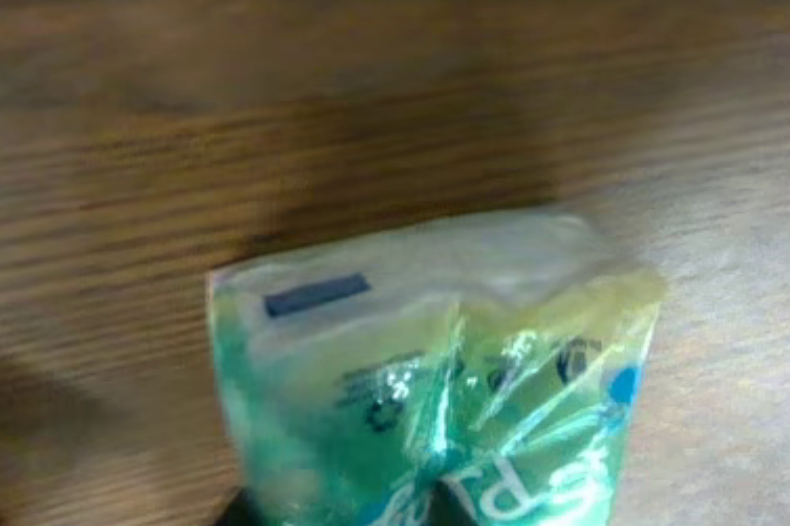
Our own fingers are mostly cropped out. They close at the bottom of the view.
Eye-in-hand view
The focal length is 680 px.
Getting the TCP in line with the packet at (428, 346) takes nine millimetres to the right and thirty-three millimetres up.
